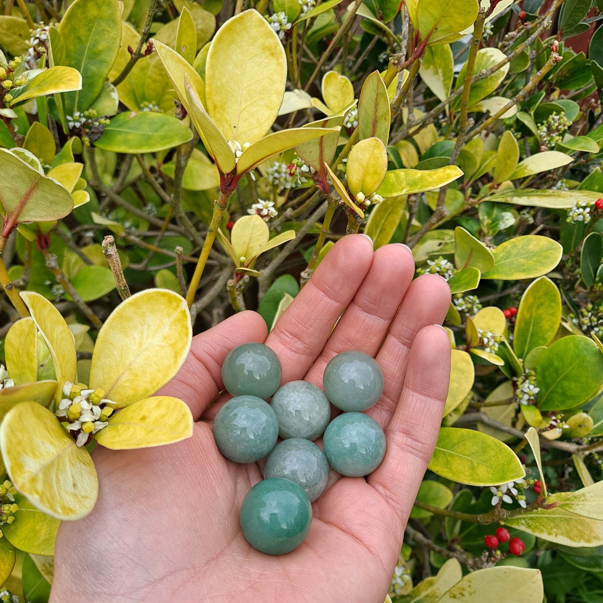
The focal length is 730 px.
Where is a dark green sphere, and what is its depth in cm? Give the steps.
Location: (275, 516)
Edge pixels: (269, 554), (281, 477)
Span in pixels = √((281 - 269)² + (554 - 477)²) = 78 px
True span ≈ 2.5 cm
Depth = focal length · true span / span in pixels = 730 · 2.5 / 78 = 23.4 cm
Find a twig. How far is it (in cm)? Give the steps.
Location: (71, 289)
Edge pixels: (45, 254), (99, 328)
Span in pixels = √((99 - 45)² + (328 - 254)²) = 92 px
True span ≈ 3.6 cm
Depth = focal length · true span / span in pixels = 730 · 3.6 / 92 = 28.6 cm
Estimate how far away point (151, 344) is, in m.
0.208
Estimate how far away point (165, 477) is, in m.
0.234
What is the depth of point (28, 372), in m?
0.206
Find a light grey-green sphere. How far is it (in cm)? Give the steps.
Location: (299, 465)
Edge pixels: (272, 450), (327, 481)
Span in pixels = √((327 - 272)² + (481 - 450)²) = 63 px
True span ≈ 2.2 cm
Depth = focal length · true span / span in pixels = 730 · 2.2 / 63 = 25.5 cm
